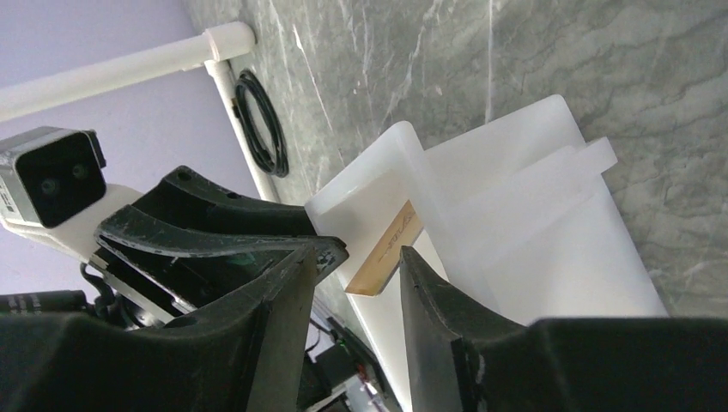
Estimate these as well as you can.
Question: How far from the tips of my gripper is the white bin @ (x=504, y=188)?
Answer: around 6.3 cm

